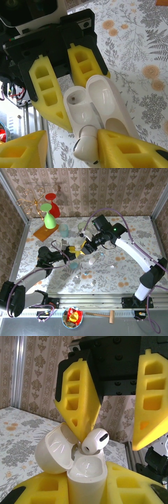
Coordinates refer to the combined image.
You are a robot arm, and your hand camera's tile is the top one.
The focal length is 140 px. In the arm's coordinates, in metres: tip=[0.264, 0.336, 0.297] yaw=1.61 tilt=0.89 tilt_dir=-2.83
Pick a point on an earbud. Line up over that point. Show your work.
Earbud: pixel (87, 147)
Spot straight below the gripper: (74, 136)
Gap right in the picture ~ 0.012 m
Gap up in the picture ~ -0.006 m
Picture right, in the arm's axes = (cos(yaw), sin(yaw)) = (cos(1.61), sin(1.61)) = (-0.039, 0.999)
Picture up, in the arm's axes = (-sin(yaw), cos(yaw)) = (-0.999, -0.039)
Move = gap right * picture right + gap up * picture up = 0.012 * (-0.039, 0.999) + (-0.006) * (-0.999, -0.039) = (0.006, 0.012) m
New position = tip + move = (0.264, 0.336) + (0.006, 0.012) = (0.270, 0.348) m
Length of the move = sqrt(0.006**2 + 0.012**2) = 0.013 m
Lined up before the move (within 0.02 m)? 0.013 < 0.02, so yes
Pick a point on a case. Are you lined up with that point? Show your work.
Case: pixel (80, 101)
Spot straight below the gripper: (74, 136)
Gap right in the picture ~ 0.005 m
Gap up in the picture ~ 0.026 m
Picture right, in the arm's axes = (cos(yaw), sin(yaw)) = (cos(1.61), sin(1.61)) = (-0.039, 0.999)
Picture up, in the arm's axes = (-sin(yaw), cos(yaw)) = (-0.999, -0.039)
Move = gap right * picture right + gap up * picture up = 0.005 * (-0.039, 0.999) + 0.026 * (-0.999, -0.039) = (-0.026, 0.004) m
New position = tip + move = (0.264, 0.336) + (-0.026, 0.004) = (0.238, 0.340) m
Length of the move = sqrt((-0.026)**2 + 0.004**2) = 0.026 m
Lined up (within 0.02 m)? 0.026 >= 0.02, so no
